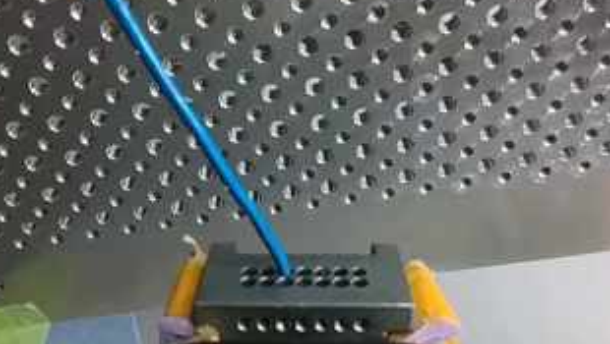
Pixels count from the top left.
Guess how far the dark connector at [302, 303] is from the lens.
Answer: 10.9 cm
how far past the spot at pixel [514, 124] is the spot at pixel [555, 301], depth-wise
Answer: 20.3 cm
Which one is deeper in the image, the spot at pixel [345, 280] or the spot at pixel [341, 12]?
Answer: the spot at pixel [341, 12]
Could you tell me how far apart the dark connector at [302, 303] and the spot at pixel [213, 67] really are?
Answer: 17.3 cm
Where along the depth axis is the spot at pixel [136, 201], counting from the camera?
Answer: 30.6 cm
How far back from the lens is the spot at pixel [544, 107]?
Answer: 28.2 cm
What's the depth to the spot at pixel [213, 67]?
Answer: 26.2 cm
